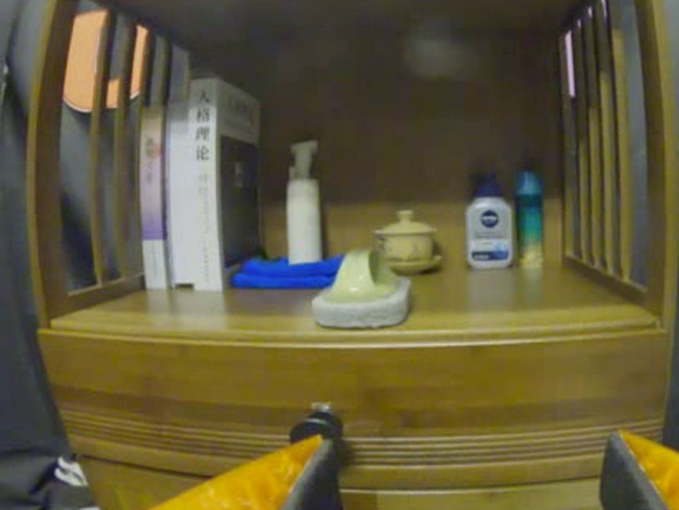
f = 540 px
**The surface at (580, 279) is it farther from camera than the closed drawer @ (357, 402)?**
Yes.

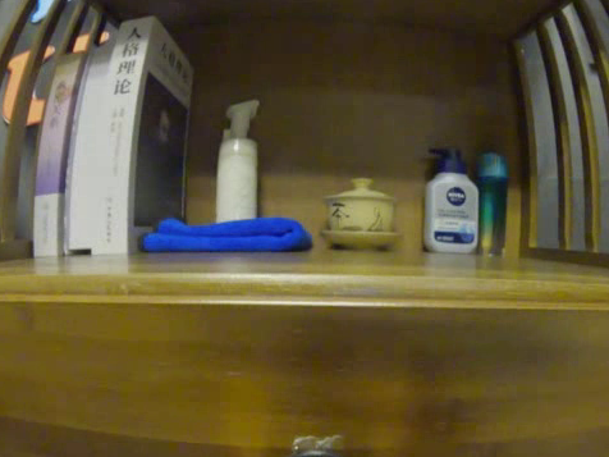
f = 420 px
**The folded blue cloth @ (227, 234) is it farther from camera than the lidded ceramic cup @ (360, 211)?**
No.

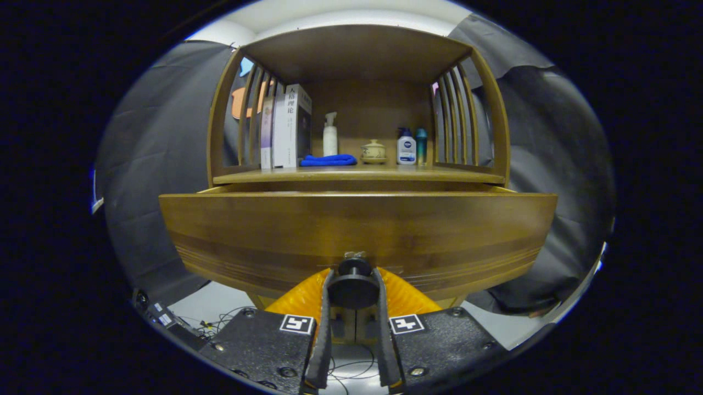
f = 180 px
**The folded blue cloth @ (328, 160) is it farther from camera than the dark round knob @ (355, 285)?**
Yes.

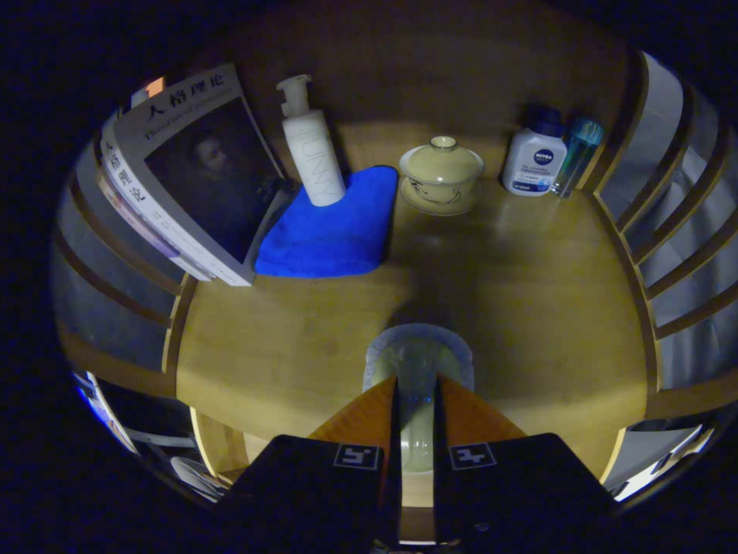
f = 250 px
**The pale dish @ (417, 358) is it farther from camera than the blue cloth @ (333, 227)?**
No.

